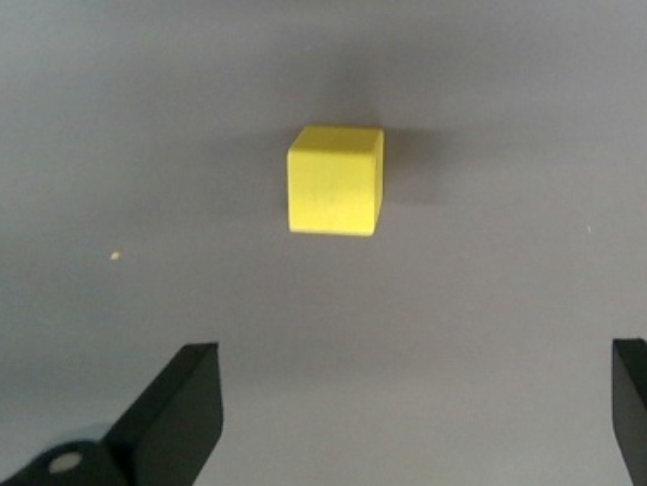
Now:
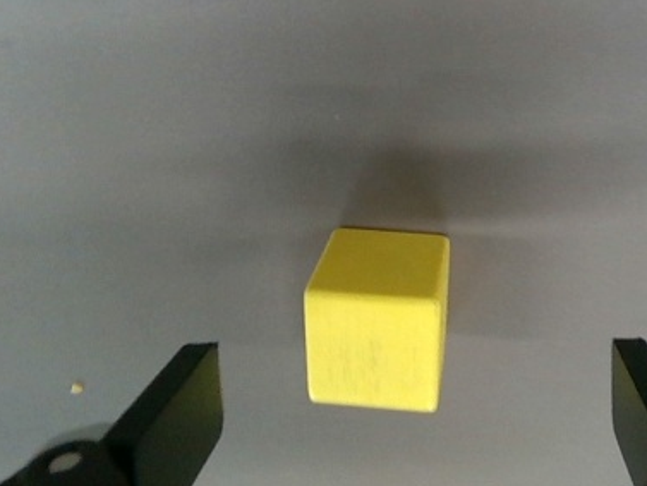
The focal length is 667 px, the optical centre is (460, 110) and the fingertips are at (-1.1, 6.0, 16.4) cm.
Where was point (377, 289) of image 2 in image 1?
[335, 149]
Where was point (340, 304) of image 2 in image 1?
[311, 157]
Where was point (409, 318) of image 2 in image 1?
[355, 166]
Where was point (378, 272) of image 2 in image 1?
[336, 142]
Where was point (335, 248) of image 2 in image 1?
[306, 133]
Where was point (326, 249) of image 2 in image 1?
[300, 135]
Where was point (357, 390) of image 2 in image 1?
[322, 221]
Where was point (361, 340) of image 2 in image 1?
[324, 183]
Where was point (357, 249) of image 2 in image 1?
[322, 132]
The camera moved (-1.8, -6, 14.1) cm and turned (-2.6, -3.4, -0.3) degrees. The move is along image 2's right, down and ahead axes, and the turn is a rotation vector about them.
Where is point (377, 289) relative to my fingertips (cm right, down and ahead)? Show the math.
In image 1: (335, 149)
Lens distortion: small
With the camera's turn undone = (335, 149) rotated by (2.6, 3.4, 0.3) degrees = (376, 118)
Parallax in y = 118 − 289 = -171 px
Pixels from centre = 118 − 110 = 8 px
Depth = (focal length × move down − pixels from centre × move ahead) / parallax = (667 × (-6) − 8 × 14.1) / (-171) = (-4002 − 112.8) / (-171) = -4114.8 / (-171) = 24.1 cm
Right of the camera = (x − centre x) × depth / focal length = (377 − 460) × 24.1 / 667 = -3.0 cm
Down from the camera = (y − centre y) × depth / focal length = (289 − 110) × 24.1 / 667 = 6.5 cm
Offset = (right, down, depth) − fingertips = (-3.0, 6.5, 24.1) − (-1.1, 6.0, 16.4) = (-1.9, 0.5, 7.7) cm
Would closing now pinch that exact spot? no
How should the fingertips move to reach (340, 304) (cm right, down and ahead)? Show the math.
In image 1: (311, 157)
Lens distortion: small
With the camera's turn undone = (311, 157) rotated by (2.6, 3.4, 0.3) degrees = (352, 126)
Parallax in y = 126 − 304 = -178 px
Pixels from centre = 126 − 110 = 16 px
Depth = (focal length × move down − pixels from centre × move ahead) / parallax = (667 × (-6) − 16 × 14.1) / (-178) = (-4002 − 225.6) / (-178) = -4227.6 / (-178) = 23.8 cm
Right of the camera = (x − centre x) × depth / focal length = (340 − 460) × 23.8 / 667 = -4.3 cm
Down from the camera = (y − centre y) × depth / focal length = (304 − 110) × 23.8 / 667 = 6.9 cm
Offset = (right, down, depth) − fingertips = (-4.3, 6.9, 23.8) − (-1.1, 6.0, 16.4) = (-3.2, 0.9, 7.4) cm
Would closing now pinch that exact spot? no
